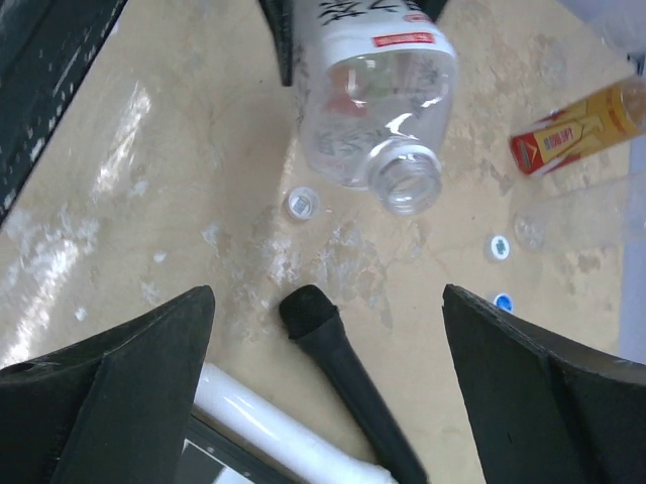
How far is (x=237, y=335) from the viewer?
34.2cm

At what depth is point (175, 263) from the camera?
331 mm

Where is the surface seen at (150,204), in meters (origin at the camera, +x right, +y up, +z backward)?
(-0.150, 0.037, -0.330)

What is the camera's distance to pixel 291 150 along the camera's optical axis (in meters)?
0.39

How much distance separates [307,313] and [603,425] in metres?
0.27

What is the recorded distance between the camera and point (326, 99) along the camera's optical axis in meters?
0.17

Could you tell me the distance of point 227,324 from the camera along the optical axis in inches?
13.40

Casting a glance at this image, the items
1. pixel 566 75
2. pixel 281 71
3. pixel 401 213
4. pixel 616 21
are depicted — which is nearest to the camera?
pixel 401 213

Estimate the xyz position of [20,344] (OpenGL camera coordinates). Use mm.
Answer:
(-222, -69, -280)

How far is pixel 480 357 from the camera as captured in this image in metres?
0.11

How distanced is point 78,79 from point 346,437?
387 mm

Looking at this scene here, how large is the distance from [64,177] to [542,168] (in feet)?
1.68

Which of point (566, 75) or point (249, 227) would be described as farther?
point (566, 75)

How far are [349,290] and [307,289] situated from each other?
64 millimetres

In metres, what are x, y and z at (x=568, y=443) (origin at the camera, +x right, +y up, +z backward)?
(0.043, -0.035, -0.071)

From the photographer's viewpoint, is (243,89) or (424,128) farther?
(243,89)

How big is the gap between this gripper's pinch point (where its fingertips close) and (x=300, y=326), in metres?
0.18

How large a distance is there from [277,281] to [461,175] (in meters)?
0.26

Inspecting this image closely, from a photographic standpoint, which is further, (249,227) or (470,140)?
(470,140)

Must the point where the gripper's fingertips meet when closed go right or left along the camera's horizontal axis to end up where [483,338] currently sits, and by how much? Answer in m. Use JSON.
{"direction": "right", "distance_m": 0.044}

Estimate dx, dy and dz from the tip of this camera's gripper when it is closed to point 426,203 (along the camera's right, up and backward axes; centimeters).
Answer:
(4.3, 3.7, -2.2)

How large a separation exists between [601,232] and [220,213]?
0.38 metres

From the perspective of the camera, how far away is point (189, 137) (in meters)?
0.35

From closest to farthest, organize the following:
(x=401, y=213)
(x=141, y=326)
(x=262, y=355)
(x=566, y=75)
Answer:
(x=141, y=326) → (x=401, y=213) → (x=262, y=355) → (x=566, y=75)

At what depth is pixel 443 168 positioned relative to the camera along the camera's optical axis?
1.531ft

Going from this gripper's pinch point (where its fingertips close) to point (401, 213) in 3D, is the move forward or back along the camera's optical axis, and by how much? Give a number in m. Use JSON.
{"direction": "forward", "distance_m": 0.024}

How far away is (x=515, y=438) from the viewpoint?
9.2 centimetres
